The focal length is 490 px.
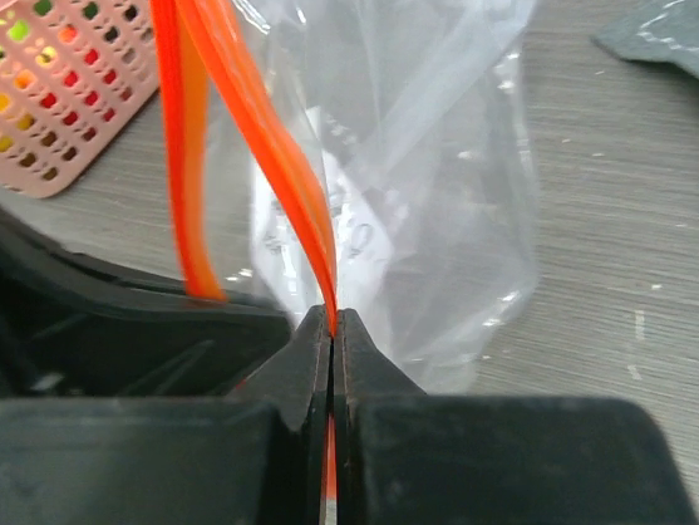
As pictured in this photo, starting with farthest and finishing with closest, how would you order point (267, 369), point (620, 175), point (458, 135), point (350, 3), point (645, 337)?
point (350, 3) > point (458, 135) > point (620, 175) > point (645, 337) > point (267, 369)

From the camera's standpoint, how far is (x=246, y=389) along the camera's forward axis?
0.282ft

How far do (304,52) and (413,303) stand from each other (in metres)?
0.23

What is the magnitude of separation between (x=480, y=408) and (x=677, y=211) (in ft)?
1.05

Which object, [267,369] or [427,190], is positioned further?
[427,190]

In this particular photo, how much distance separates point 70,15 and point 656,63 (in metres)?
0.39

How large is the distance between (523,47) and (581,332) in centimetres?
21.0

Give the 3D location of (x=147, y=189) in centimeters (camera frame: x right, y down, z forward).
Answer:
(-16.3, -5.9, 39.3)

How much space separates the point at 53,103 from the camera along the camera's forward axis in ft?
1.16

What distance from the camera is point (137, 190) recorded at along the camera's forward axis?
0.40m

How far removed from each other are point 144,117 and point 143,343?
338mm

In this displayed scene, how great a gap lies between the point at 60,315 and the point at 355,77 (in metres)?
0.31

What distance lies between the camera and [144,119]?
42.1 centimetres

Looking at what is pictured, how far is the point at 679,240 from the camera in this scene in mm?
287

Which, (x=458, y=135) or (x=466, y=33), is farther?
(x=466, y=33)

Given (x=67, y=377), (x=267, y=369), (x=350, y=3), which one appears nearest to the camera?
(x=267, y=369)

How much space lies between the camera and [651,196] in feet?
0.98

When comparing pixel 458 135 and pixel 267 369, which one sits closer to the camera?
pixel 267 369

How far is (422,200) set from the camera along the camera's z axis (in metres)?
0.33

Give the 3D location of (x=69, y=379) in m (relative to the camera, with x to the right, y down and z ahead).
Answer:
(-0.073, 0.031, 0.127)

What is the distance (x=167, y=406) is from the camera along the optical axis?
0.03m

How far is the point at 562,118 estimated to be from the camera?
331 mm

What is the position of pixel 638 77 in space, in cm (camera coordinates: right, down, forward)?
(19.2, -12.3, 32.8)
